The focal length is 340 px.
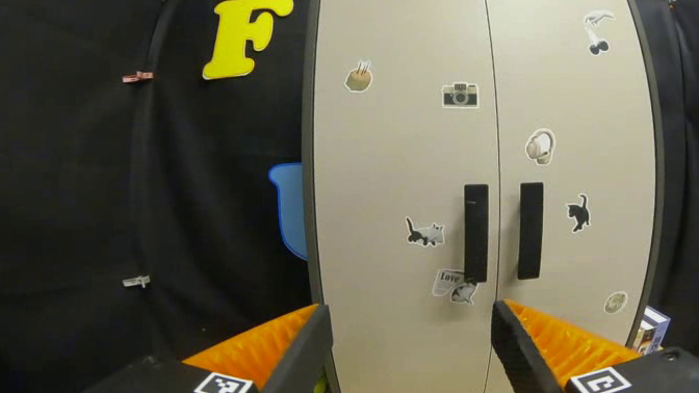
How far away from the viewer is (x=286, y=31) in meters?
0.910

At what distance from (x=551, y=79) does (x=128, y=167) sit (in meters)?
1.127

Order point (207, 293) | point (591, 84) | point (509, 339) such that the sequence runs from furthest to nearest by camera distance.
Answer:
point (207, 293) → point (591, 84) → point (509, 339)

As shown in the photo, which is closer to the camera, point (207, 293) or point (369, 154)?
point (369, 154)

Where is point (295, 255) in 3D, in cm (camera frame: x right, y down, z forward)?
(-16.8, 20.4, 101.1)

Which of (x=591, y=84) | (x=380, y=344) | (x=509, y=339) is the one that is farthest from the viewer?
(x=380, y=344)

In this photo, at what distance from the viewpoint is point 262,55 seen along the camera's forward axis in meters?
0.927

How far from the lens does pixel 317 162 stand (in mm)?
475

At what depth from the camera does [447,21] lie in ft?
1.340

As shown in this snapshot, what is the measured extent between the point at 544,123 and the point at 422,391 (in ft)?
1.819

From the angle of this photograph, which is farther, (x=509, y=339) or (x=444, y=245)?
(x=444, y=245)

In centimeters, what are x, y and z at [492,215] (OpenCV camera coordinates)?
(19.1, 3.3, 42.7)

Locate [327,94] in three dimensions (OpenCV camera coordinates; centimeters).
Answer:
(-3.6, -16.3, 46.1)

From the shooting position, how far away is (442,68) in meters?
0.419

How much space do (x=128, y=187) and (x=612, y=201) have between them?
47.51 inches

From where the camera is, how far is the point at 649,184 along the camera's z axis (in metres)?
0.357

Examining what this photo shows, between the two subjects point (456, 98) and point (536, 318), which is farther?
point (456, 98)

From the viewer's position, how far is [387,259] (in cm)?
47.3

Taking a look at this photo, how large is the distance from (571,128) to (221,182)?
3.063 feet

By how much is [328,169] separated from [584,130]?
37.2 centimetres

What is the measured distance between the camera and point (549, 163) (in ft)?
1.308

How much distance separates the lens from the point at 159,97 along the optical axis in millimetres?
930

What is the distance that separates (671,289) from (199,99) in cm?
170.1
